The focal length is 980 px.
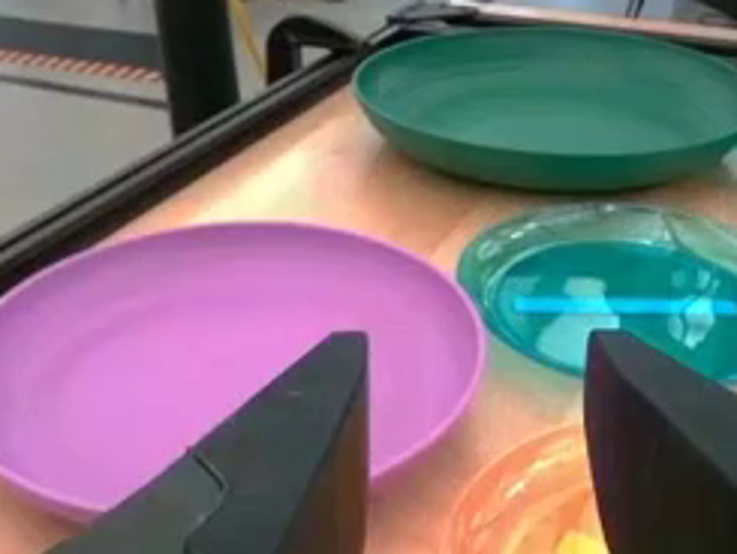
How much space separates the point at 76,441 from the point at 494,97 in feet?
1.382

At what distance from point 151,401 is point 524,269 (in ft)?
0.610

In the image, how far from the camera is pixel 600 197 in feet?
1.784

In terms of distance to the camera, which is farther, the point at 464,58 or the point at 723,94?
the point at 464,58

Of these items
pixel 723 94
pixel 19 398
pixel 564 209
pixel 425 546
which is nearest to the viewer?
pixel 425 546

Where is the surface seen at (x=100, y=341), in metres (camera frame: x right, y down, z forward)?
(-0.112, 0.027, 0.413)

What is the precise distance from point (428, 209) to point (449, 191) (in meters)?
0.026

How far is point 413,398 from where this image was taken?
0.373m

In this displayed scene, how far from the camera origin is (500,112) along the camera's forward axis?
0.662 m

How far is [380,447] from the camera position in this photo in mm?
348

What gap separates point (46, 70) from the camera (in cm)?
386.0

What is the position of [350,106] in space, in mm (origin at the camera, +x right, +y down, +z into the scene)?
(-12, -118, 668)

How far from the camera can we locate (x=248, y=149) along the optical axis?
60.6 cm

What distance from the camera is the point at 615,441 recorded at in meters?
0.098

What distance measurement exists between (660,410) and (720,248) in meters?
0.416

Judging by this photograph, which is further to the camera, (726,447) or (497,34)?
(497,34)

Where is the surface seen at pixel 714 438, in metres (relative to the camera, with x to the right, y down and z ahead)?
(0.028, 0.013, 0.078)

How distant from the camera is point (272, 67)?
79.7 centimetres

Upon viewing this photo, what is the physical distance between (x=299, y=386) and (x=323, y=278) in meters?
0.363

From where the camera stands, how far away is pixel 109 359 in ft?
1.330

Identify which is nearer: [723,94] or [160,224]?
[160,224]

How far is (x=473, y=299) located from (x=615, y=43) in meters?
0.355

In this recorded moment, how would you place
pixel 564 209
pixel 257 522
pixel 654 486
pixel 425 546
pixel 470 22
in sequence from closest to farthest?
pixel 257 522
pixel 654 486
pixel 425 546
pixel 564 209
pixel 470 22
